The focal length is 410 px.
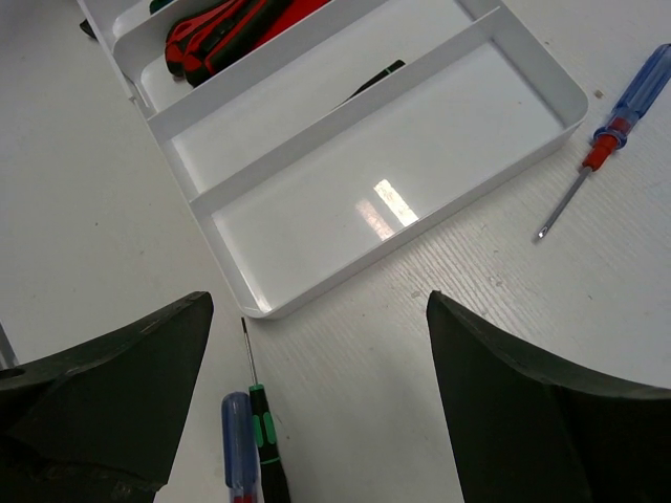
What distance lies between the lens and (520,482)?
78 millimetres

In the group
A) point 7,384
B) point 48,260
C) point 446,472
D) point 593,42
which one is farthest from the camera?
point 48,260

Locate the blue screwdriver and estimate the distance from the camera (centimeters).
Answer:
(603, 147), 27.2 centimeters

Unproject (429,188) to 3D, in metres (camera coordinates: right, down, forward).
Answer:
(0.068, -0.051, 0.299)

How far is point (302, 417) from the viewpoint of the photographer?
28.3 centimetres

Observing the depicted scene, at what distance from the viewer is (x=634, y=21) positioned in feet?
0.984

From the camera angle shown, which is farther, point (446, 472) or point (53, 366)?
point (446, 472)

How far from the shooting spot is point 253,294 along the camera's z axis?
1.002 feet

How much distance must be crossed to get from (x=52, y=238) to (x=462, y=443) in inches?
14.68

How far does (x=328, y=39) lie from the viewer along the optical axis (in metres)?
0.339

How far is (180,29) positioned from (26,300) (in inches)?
10.29

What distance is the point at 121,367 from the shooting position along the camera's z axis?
0.291ft

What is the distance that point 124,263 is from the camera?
0.333 m

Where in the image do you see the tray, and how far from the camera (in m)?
(316, 210), 0.311 m

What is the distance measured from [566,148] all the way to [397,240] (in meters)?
0.141

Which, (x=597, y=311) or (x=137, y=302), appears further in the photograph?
(x=137, y=302)

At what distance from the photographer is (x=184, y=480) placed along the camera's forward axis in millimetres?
288

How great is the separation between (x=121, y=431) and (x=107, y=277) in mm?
282

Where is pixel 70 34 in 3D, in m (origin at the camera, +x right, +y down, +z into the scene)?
(-0.258, -0.218, 0.395)
